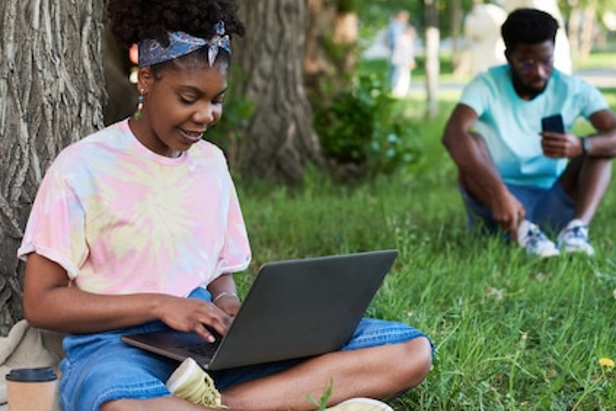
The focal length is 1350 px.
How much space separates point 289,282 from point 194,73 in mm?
710

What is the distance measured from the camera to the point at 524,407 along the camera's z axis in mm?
4085

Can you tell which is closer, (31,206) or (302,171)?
(31,206)

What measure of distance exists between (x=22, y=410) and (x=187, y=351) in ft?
1.53

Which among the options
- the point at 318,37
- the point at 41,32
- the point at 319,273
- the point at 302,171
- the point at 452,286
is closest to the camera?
the point at 319,273

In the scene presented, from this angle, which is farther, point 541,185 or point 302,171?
point 302,171

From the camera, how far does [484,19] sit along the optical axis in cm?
1678

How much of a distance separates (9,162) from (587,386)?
1.95m

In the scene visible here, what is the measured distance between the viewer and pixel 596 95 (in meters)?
6.73

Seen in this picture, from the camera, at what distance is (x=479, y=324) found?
500 cm

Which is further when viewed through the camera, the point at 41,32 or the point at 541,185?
the point at 541,185

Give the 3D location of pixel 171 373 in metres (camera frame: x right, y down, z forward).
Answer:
(-0.38, 0.47, 3.78)

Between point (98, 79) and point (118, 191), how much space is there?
882 millimetres

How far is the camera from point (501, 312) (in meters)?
5.21

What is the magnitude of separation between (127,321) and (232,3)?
1.00 m

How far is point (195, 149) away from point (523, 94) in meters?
2.97

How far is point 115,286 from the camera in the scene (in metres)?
3.86

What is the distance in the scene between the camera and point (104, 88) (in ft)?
15.5

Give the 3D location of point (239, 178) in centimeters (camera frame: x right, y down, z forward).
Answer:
(-46, -18, 905)

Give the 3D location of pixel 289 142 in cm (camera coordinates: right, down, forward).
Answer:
(-13, -44, 940)

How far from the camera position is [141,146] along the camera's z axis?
13.0 feet

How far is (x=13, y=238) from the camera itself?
14.2 feet

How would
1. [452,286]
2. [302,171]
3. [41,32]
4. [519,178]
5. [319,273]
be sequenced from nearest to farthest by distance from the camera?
1. [319,273]
2. [41,32]
3. [452,286]
4. [519,178]
5. [302,171]
